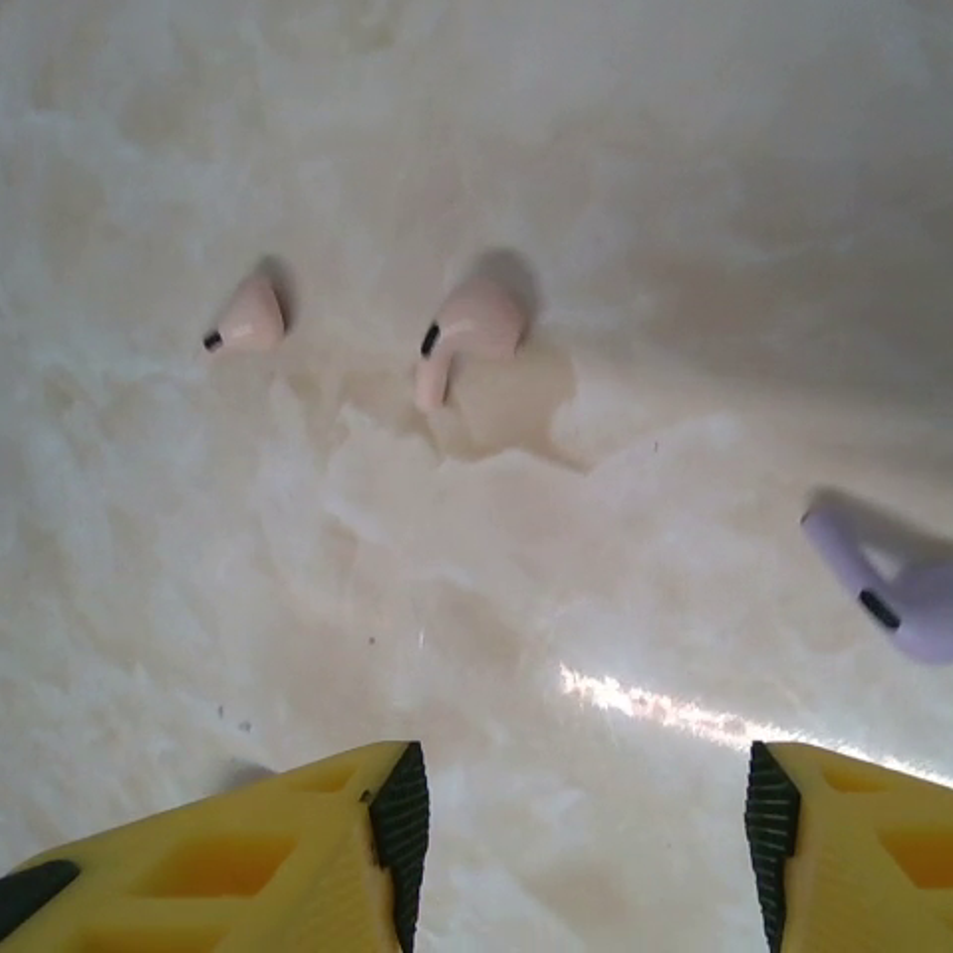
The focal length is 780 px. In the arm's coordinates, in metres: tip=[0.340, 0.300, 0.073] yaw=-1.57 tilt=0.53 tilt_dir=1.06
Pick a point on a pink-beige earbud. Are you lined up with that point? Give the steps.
Pink-beige earbud: pixel (479, 322)
Spot straight below the gripper: (736, 611)
Error right in the image ≈ -0.048 m
Error up in the image ≈ 0.054 m
Image right, in the arm's axes = (cos(yaw), sin(yaw)) = (cos(-1.57), sin(-1.57)) = (0.001, -1.000)
Image up, in the arm's axes = (-sin(yaw), cos(yaw)) = (1.000, 0.001)
Move = error right * image right + error up * image up = -0.048 * (0.001, -1.000) + 0.054 * (1.000, 0.001) = (0.054, 0.048) m
Target = tip + move = (0.340, 0.300) + (0.054, 0.048) = (0.394, 0.348) m
Distance to move = sqrt(0.054^2 + 0.048^2) = 0.072 m
Lined up (within 0.02 m)? 0.072 >= 0.02, so no
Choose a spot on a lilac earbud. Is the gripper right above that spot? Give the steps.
Lilac earbud: pixel (934, 610)
Spot straight below the gripper: (736, 611)
Error right in the image ≈ 0.034 m
Error up in the image ≈ 0.006 m
Image right, in the arm's axes = (cos(yaw), sin(yaw)) = (cos(-1.57), sin(-1.57)) = (0.001, -1.000)
Image up, in the arm's axes = (-sin(yaw), cos(yaw)) = (1.000, 0.001)
Move = error right * image right + error up * image up = 0.034 * (0.001, -1.000) + 0.006 * (1.000, 0.001) = (0.006, -0.034) m
Target = tip + move = (0.340, 0.300) + (0.006, -0.034) = (0.346, 0.266) m
Distance to move = sqrt(0.006^2 + (-0.034)^2) = 0.035 m
Lined up (within 0.02 m)? 0.035 >= 0.02, so no
